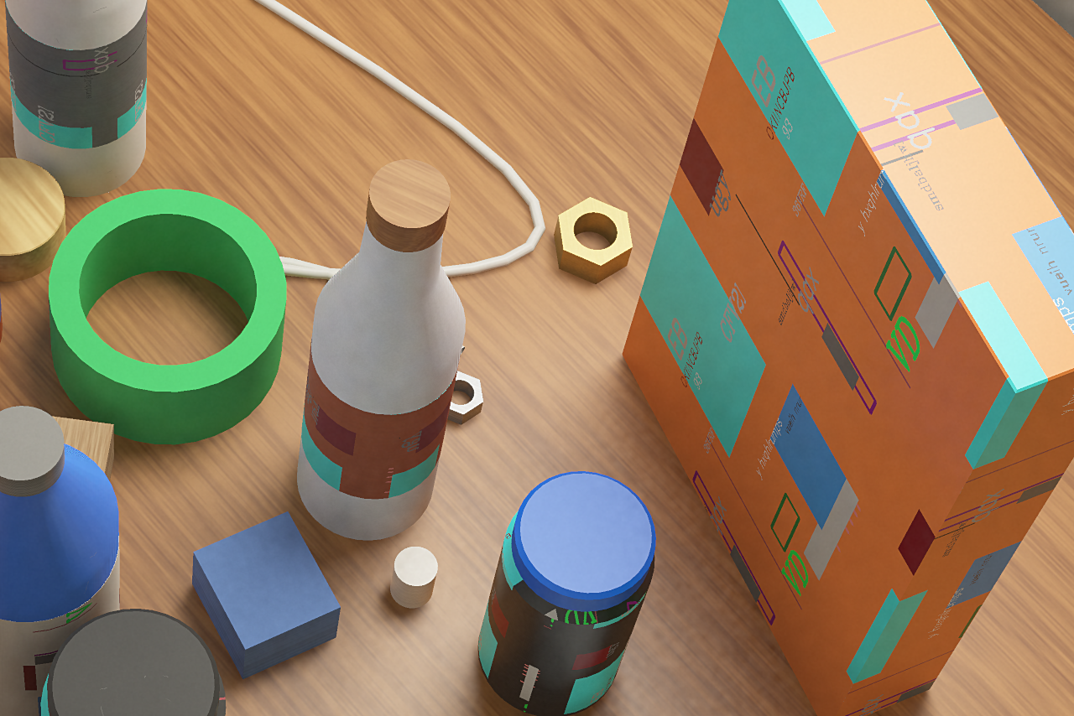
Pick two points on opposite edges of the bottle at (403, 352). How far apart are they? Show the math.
True size ≈ 5.8 cm
Edge pixels: (312, 335), (458, 363)
Size in pixels = √((458 - 312)² + (363 - 335)²) = 149 px
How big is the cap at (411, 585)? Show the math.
True size ≈ 2.7 cm
Edge pixels: (407, 607), (420, 546)
Size in pixels = √((420 - 407)² + (607 - 546)²) = 62 px
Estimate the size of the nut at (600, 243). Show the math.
True size ≈ 3.6 cm
Edge pixels: (557, 225), (629, 256)
Size in pixels = √((629 - 557)² + (256 - 225)²) = 78 px
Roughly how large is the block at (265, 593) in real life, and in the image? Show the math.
True size ≈ 5.7 cm
Edge pixels: (236, 534), (296, 655)
Size in pixels = √((296 - 236)² + (655 - 534)²) = 135 px
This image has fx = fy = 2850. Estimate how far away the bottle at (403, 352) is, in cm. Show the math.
Depth = focal length · true size / size in pixels = 2850 · 5.8 / 149 = 110.9 cm
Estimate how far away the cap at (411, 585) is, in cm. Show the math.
Depth = focal length · true size / size in pixels = 2850 · 2.7 / 62 = 124.1 cm
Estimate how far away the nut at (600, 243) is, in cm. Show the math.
Depth = focal length · true size / size in pixels = 2850 · 3.6 / 78 = 131.5 cm
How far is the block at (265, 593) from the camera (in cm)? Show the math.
Depth = focal length · true size / size in pixels = 2850 · 5.7 / 135 = 120.3 cm
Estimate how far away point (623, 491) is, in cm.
111.9
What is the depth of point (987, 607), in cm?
125.1
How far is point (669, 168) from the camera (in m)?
1.345
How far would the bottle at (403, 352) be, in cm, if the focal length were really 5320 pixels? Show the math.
Depth = focal length · true size / size in pixels = 5320 · 5.8 / 149 = 207.1 cm
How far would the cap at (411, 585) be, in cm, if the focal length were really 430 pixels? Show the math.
Depth = focal length · true size / size in pixels = 430 · 2.7 / 62 = 18.7 cm
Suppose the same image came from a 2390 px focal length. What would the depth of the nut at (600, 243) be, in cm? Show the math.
Depth = focal length · true size / size in pixels = 2390 · 3.6 / 78 = 110.3 cm
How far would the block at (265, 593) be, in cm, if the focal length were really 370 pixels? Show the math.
Depth = focal length · true size / size in pixels = 370 · 5.7 / 135 = 15.6 cm
